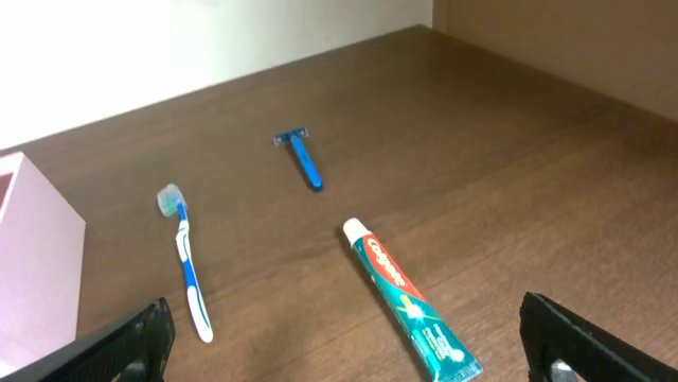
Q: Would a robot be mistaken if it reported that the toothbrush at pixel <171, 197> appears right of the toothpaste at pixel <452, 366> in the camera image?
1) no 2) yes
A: 2
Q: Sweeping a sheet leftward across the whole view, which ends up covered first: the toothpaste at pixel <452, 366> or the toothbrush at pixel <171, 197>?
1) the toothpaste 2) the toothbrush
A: 1
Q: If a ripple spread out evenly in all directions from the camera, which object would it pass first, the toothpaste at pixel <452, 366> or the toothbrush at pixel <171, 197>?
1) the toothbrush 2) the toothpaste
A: 2
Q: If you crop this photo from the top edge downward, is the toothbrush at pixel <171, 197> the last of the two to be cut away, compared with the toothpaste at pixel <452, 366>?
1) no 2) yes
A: 1
